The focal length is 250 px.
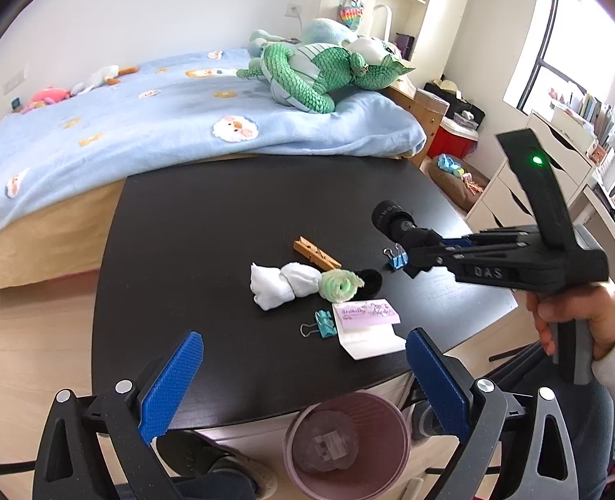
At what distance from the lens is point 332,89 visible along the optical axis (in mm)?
521

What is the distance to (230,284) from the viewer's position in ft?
0.85

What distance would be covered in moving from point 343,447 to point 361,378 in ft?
1.21

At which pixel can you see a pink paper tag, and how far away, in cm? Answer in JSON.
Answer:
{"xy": [365, 314], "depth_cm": 24.4}

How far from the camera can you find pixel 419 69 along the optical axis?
1257mm

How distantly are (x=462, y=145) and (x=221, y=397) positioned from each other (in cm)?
183.6

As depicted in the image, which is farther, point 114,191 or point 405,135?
point 405,135

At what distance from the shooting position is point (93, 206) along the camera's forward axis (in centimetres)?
36.0

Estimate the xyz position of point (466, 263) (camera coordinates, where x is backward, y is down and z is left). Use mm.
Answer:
(-151, 8, -111)

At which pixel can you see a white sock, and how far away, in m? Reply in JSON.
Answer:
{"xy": [281, 285], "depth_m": 0.235}

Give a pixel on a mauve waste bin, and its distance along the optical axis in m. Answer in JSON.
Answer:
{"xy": [347, 445], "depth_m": 0.433}

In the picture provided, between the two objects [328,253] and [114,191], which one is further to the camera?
[114,191]

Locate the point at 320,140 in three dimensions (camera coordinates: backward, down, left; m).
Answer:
(-0.449, -0.209, -0.025)

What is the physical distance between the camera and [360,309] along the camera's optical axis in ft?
0.83

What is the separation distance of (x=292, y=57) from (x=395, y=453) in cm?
82.9

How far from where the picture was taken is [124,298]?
222 mm

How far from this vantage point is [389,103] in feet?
1.69

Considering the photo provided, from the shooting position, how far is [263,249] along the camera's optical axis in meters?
0.30

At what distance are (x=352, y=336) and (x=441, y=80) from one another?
1.98m

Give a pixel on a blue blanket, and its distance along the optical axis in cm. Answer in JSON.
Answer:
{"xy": [138, 121], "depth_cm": 42.5}

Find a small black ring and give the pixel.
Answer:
[369, 283]

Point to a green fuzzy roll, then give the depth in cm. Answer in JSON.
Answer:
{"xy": [341, 285], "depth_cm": 25.9}

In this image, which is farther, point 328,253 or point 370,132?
point 370,132
